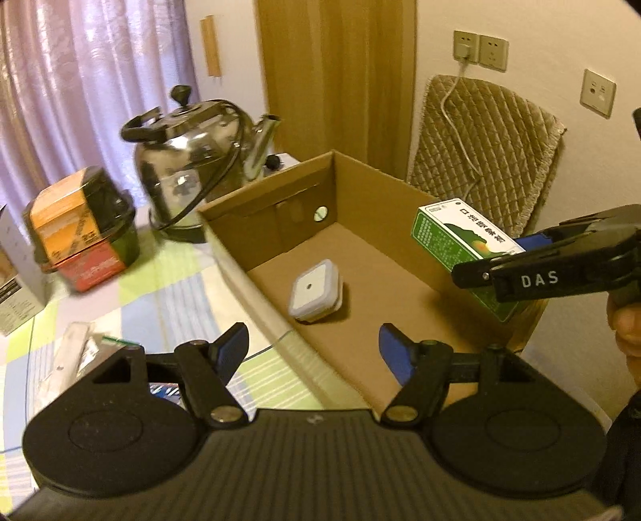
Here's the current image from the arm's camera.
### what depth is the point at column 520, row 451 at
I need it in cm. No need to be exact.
About 4 cm

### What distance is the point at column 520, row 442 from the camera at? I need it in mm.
About 42 mm

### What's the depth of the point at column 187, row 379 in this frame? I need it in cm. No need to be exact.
About 7 cm

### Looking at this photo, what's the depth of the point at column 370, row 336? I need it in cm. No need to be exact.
About 33 cm

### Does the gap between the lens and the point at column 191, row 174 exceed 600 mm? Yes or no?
No

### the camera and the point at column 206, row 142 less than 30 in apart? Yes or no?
Yes

